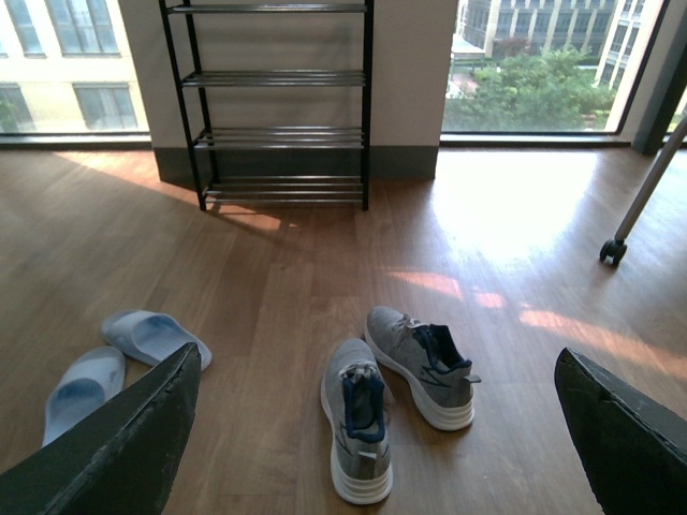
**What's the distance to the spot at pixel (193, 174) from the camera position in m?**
1.31 metres

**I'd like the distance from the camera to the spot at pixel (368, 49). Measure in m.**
1.14 metres

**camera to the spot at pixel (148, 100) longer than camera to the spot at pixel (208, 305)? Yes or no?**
yes

